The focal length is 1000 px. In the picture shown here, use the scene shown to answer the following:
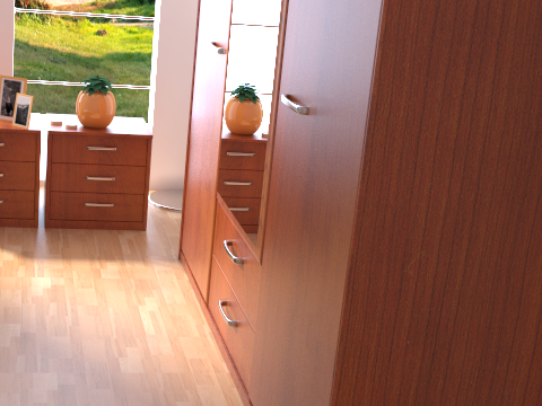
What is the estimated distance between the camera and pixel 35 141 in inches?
162

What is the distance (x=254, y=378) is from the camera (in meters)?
2.71

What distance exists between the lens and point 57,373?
9.48ft

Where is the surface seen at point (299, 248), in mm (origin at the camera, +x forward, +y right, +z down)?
(2329, 66, 106)

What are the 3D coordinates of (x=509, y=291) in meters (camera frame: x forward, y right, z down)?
(2.06, 0.48, 0.18)

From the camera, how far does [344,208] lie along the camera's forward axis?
2024mm

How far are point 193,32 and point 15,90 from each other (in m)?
1.03

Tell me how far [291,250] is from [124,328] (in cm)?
107

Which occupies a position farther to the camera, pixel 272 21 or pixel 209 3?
pixel 209 3

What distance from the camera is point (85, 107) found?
13.7 feet

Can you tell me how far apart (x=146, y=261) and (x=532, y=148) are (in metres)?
2.23

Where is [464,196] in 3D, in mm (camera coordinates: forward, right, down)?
(1973, 374, -11)

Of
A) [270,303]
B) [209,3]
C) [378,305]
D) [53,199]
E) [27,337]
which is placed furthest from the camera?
[53,199]

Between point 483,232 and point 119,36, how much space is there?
197 inches

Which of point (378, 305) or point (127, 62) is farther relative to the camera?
point (127, 62)

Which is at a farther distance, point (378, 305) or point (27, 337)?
point (27, 337)

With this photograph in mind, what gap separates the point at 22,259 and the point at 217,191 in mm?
986

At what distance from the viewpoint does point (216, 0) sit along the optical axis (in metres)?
3.42

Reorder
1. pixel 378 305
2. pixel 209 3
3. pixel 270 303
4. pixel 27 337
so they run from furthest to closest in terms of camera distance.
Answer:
pixel 209 3 → pixel 27 337 → pixel 270 303 → pixel 378 305

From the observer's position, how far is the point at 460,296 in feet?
6.67

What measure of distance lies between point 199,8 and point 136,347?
1.34 metres

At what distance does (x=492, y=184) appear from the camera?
1.98m

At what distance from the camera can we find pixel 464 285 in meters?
2.03
